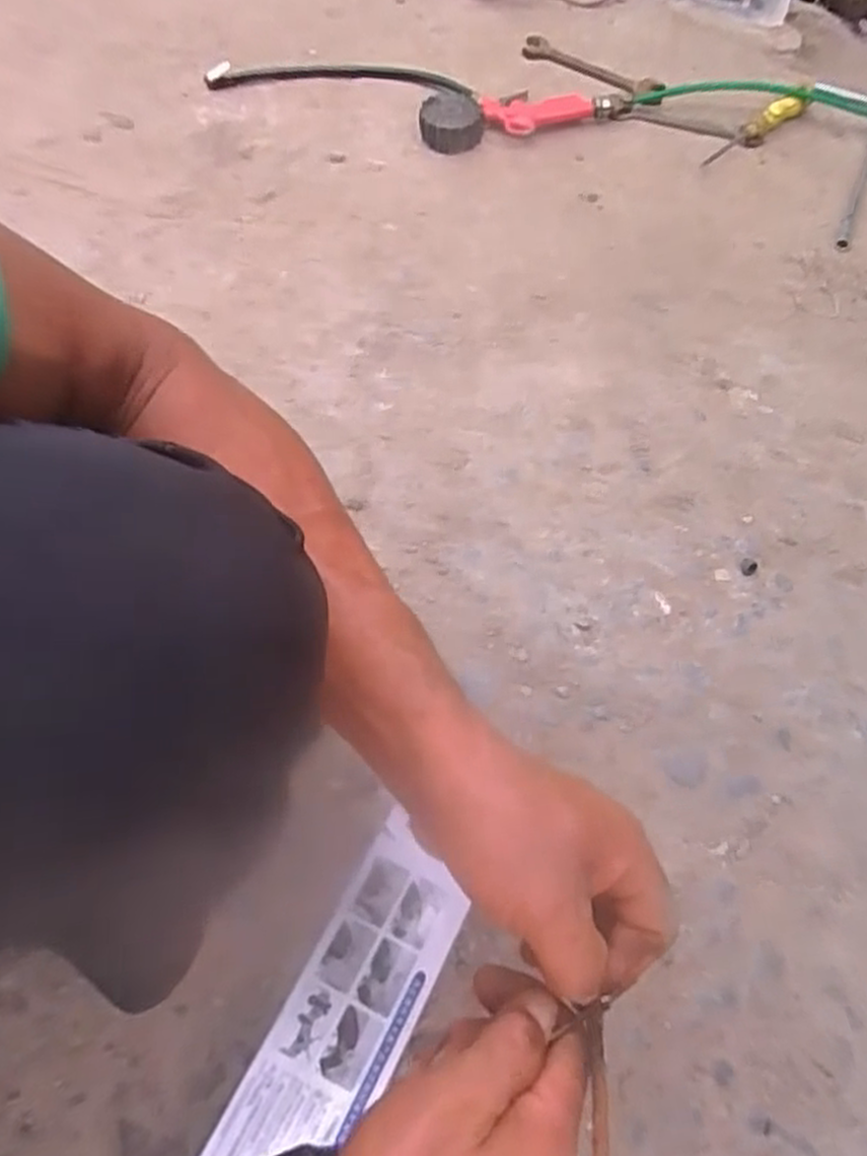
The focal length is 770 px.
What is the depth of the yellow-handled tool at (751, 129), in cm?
92.7
